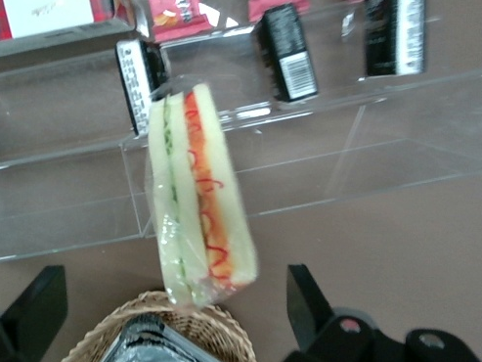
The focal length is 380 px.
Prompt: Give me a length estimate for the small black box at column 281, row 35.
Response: Roughly 7.3cm at its longest.

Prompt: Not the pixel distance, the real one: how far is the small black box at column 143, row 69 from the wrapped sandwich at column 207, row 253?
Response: I get 15.6cm.

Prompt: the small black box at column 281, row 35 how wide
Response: It measures about 3.8cm.

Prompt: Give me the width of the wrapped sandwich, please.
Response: It's about 5.2cm across.

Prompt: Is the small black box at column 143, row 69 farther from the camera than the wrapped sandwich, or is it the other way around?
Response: The small black box lies farther out.

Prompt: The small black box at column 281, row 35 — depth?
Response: That's 28.9cm.

